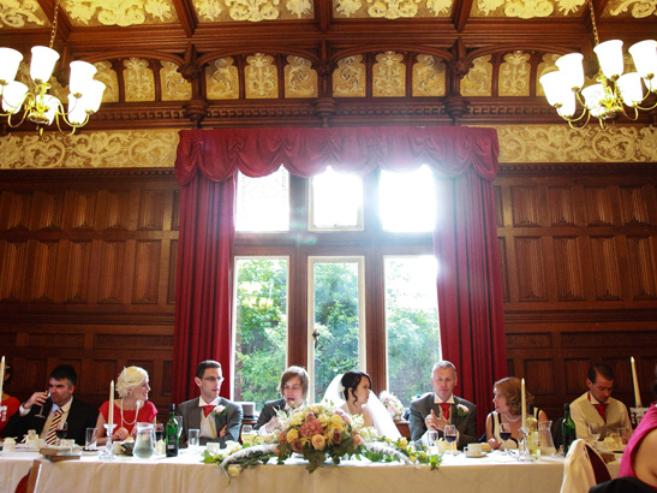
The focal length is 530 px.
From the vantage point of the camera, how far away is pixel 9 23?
5950mm

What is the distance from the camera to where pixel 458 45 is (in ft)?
19.8

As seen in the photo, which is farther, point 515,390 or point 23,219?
point 23,219

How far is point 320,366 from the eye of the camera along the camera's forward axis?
235 inches

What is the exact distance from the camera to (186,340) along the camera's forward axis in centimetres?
565

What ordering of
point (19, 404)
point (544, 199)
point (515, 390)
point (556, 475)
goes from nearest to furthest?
1. point (556, 475)
2. point (515, 390)
3. point (19, 404)
4. point (544, 199)

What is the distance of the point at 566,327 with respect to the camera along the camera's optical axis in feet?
19.3

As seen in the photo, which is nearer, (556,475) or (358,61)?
(556,475)

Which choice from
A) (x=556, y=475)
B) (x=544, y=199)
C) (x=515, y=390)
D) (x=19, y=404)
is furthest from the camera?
(x=544, y=199)

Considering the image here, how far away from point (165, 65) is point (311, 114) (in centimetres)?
186

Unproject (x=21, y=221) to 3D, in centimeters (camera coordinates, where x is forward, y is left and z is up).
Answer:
(625, 367, 29)

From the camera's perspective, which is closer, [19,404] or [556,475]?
[556,475]

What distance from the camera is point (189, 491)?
3.29 m

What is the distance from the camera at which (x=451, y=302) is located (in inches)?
226

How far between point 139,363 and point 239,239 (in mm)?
1780

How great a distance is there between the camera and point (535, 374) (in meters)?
5.80

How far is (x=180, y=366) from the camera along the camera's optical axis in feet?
18.4

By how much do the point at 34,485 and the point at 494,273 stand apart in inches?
182

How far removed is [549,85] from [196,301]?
4028 mm

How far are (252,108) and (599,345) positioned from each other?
481cm

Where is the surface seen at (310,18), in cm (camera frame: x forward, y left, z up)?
(593, 20, 256)

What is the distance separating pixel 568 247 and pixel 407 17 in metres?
3.19

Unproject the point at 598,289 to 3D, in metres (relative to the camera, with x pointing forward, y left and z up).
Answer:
(5.99, -3.04, -0.48)
